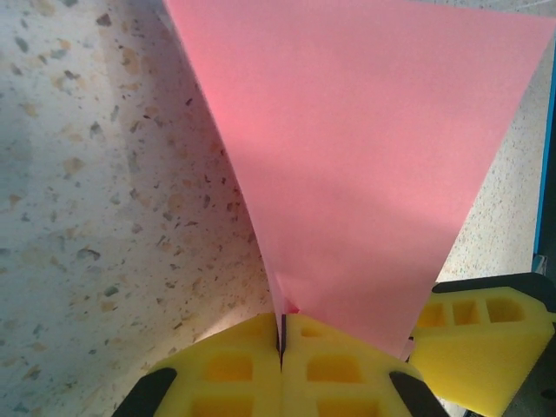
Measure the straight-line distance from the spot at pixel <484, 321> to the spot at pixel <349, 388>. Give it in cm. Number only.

7.9

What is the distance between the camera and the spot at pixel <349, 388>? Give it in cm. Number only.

5.8

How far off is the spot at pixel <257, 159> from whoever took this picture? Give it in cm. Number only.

9.6

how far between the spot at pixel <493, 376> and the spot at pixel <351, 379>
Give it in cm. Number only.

8.1

